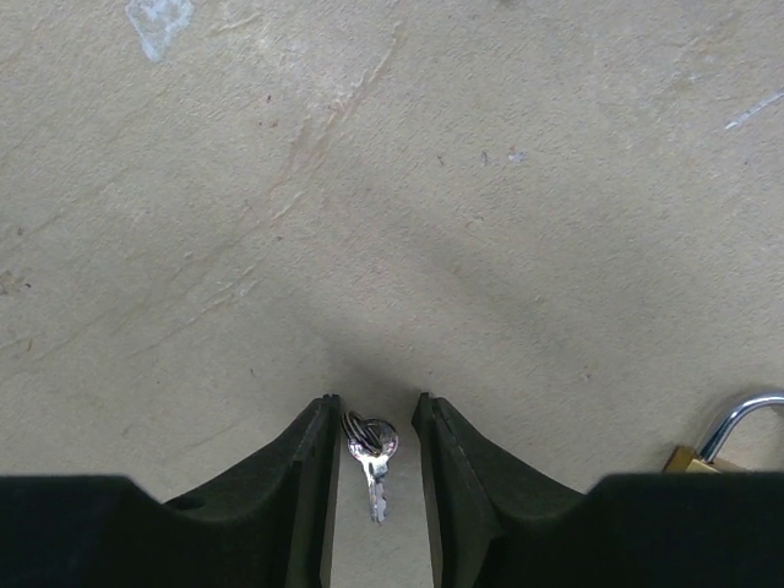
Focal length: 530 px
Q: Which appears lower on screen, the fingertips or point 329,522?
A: point 329,522
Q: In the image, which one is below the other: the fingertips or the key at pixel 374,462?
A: the key at pixel 374,462
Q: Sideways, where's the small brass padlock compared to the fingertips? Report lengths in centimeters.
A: right by 8.4 centimetres
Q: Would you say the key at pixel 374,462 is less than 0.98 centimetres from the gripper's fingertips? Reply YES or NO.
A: NO
